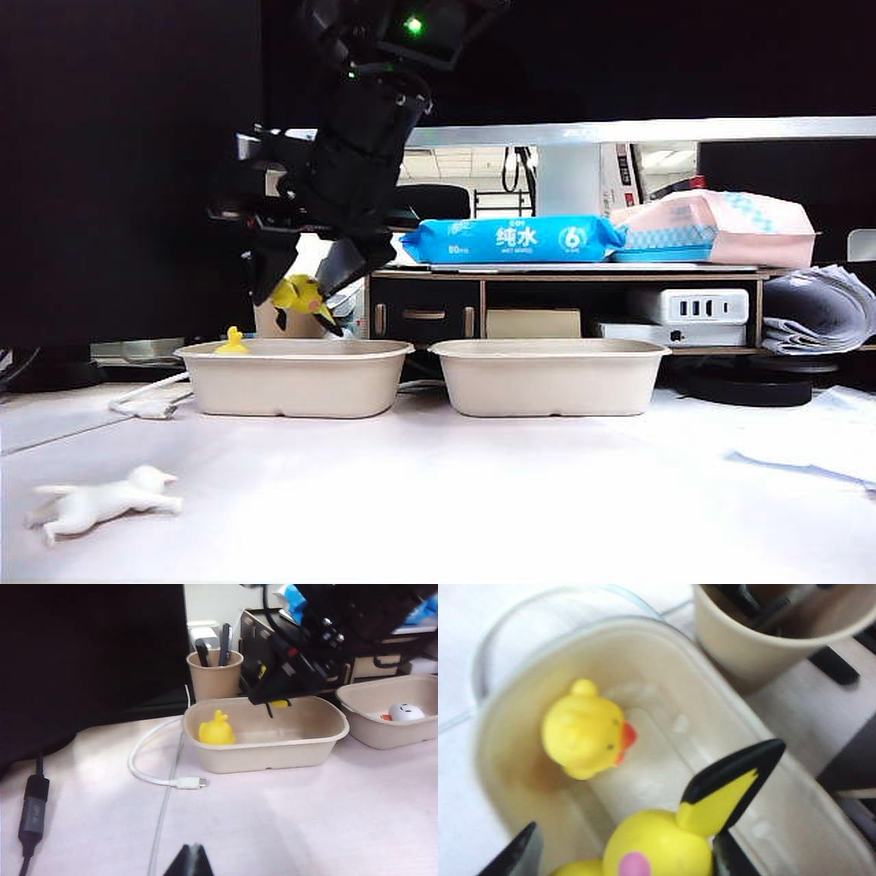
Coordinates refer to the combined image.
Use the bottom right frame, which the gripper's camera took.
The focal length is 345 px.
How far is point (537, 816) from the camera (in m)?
0.15
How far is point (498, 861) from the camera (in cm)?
7.9
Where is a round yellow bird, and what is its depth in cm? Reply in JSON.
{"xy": [662, 845], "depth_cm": 7.8}
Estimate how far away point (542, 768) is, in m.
0.17
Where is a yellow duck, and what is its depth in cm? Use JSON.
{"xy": [585, 730], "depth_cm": 14.5}
